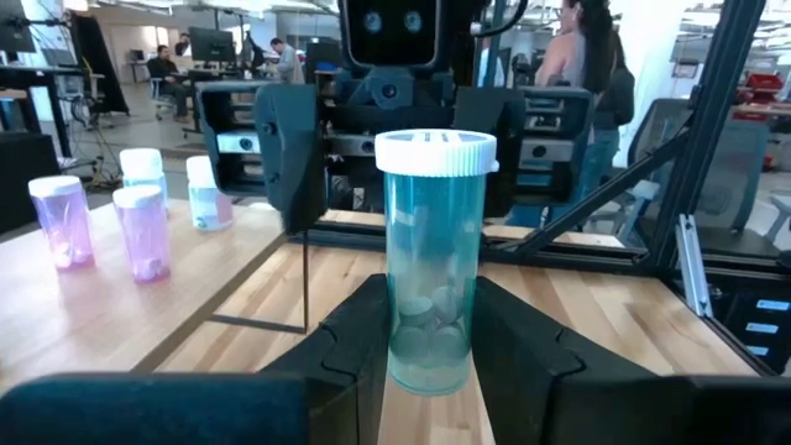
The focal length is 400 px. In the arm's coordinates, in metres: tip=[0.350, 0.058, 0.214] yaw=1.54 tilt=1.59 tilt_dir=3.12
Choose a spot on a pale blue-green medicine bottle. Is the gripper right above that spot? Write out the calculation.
Pale blue-green medicine bottle: at (429, 266)
Going straight down, the gripper lands: below the image
Offset right in the image ≈ -0.005 m
Offset up in the image ≈ -0.016 m, after correcting for the viewing angle (in raw pixels, the point is above the landing spot)
Image right, in the arm's axes = (cos(yaw), sin(yaw)) = (cos(1.54), sin(1.54)) = (0.031, 1.000)
Image up, in the arm's axes = (-sin(yaw), cos(yaw)) = (-1.000, 0.031)
Move = offset right × image right + offset up × image up = -0.005 × (0.031, 1.000) + (-0.016) × (-1.000, 0.031) = (0.016, -0.005) m
Goal = tip + move = (0.350, 0.058) + (0.016, -0.005) = (0.366, 0.053) m
Distance to move = √(0.016² + (-0.005)²) = 0.017 m
Lined up (within 0.02 m)? 0.017 < 0.02, so yes
